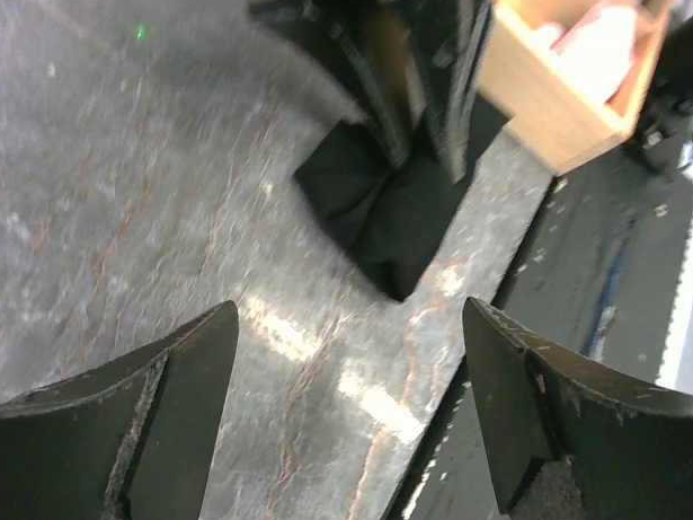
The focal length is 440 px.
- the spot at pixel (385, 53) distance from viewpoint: 18.1 centimetres
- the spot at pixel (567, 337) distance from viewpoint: 24.4 centimetres
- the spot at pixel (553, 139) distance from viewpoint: 26.1 centimetres
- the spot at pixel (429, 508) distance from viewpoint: 18.7 centimetres
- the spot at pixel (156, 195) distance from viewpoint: 18.1 centimetres
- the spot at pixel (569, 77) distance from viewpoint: 23.0 centimetres
